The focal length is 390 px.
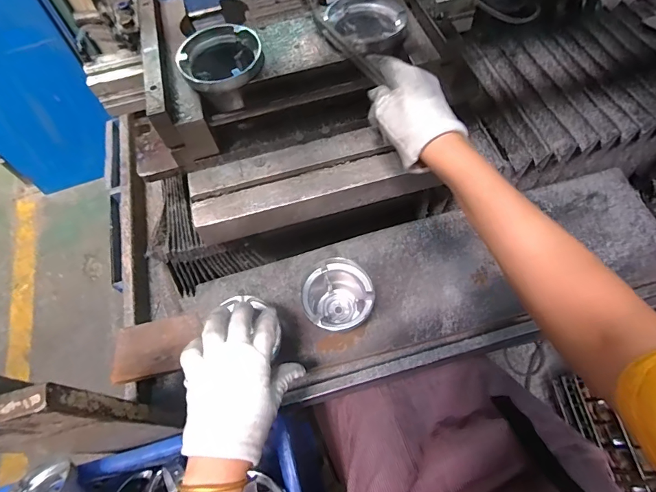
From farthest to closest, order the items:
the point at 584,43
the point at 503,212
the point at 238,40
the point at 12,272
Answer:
the point at 12,272
the point at 584,43
the point at 238,40
the point at 503,212

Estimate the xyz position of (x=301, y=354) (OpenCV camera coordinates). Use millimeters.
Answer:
(-36, 147, 531)

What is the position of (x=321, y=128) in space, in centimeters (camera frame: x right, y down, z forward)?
(-0.8, -14.3, 47.3)

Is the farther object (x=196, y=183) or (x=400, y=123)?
(x=196, y=183)

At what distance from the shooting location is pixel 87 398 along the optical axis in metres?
0.314

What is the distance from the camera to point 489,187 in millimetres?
338

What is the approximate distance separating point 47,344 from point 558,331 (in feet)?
4.721

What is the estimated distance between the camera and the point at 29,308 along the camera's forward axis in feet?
4.307

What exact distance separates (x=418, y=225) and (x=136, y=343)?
1.485ft

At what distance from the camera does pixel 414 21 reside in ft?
1.530

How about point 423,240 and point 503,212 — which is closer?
point 503,212

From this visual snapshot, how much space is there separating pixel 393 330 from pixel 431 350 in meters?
0.083

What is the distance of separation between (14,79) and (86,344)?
0.847 metres

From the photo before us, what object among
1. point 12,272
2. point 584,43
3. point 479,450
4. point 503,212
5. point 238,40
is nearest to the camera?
point 503,212

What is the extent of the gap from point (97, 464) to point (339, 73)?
0.531 m

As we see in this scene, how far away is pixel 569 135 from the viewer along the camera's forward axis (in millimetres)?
560

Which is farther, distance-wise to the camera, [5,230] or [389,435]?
[5,230]

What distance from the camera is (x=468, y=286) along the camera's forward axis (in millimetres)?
553

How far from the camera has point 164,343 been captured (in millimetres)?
556

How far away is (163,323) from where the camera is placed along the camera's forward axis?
0.570 metres

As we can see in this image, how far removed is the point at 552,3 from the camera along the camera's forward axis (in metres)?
0.912

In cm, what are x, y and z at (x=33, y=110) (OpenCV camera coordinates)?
(-95.6, -43.8, 126.7)

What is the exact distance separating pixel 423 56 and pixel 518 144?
220 millimetres
